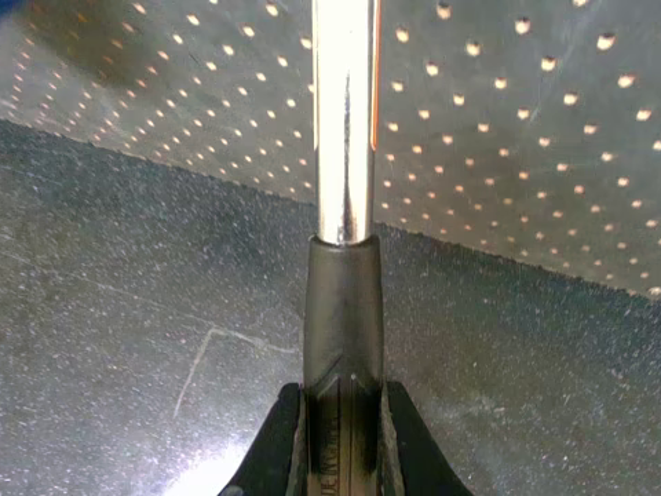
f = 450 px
which is nearer, the hammer at (343, 164) or the surface at (194, 394)
Answer: The hammer at (343, 164)
How far away does the surface at (0, 28) sit from the point where this was shot in centimeters?
Answer: 24.7 cm
closest to cam between the surface at (225, 459) and the surface at (343, 130)?
Answer: The surface at (343, 130)
Let me know the depth of the surface at (368, 329). Report lengths in centimeters.
Answer: 8.1 cm
